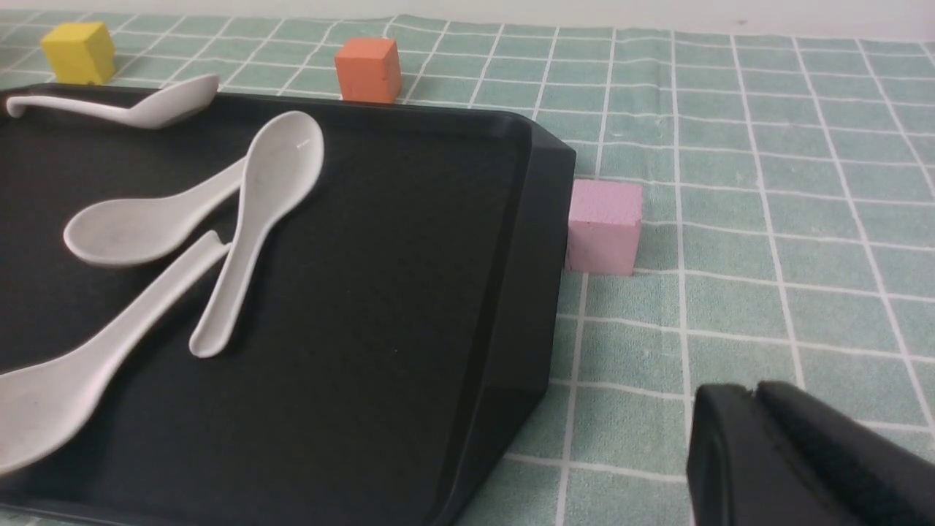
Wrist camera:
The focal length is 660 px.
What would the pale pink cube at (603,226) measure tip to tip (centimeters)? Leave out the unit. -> 4.8
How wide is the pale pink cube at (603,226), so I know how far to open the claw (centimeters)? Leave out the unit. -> 3.4
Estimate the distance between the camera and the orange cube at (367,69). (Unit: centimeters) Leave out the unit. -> 44.6
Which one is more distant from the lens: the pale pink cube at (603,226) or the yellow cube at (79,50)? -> yellow cube
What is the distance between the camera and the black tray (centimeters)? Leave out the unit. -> 32.0
